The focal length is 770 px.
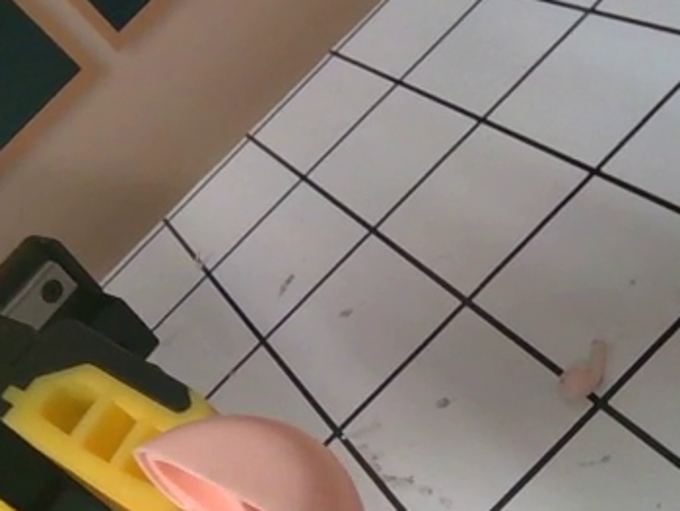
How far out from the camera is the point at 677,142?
0.41 m

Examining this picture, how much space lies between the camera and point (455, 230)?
0.46 m

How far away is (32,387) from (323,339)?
0.32 metres

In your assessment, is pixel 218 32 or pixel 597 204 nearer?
pixel 597 204

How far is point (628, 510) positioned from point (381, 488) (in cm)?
12.0

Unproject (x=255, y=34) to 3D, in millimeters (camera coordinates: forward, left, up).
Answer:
(702, 76, 198)

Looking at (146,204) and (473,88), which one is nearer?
(473,88)

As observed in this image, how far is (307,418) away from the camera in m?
0.43

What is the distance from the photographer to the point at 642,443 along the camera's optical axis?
1.056 feet

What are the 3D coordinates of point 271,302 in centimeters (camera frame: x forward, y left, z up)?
(51.0, 4.6, -3.1)

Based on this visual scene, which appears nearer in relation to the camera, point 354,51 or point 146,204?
point 354,51

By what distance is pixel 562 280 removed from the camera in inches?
15.52

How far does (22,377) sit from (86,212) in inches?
22.29

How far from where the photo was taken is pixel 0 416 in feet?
0.49

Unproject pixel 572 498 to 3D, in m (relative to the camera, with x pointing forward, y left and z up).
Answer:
(0.323, -0.099, -0.104)

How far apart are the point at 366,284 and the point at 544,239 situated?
11.2 cm

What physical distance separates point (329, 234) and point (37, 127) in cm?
29.2

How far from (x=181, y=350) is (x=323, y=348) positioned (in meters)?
0.12

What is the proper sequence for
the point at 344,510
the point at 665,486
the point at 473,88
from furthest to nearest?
1. the point at 473,88
2. the point at 665,486
3. the point at 344,510

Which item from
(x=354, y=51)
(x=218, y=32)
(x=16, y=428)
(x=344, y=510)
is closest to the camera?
(x=344, y=510)

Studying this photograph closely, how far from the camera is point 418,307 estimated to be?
436 millimetres

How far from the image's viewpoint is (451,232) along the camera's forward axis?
459mm

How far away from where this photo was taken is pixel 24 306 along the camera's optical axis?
177 millimetres
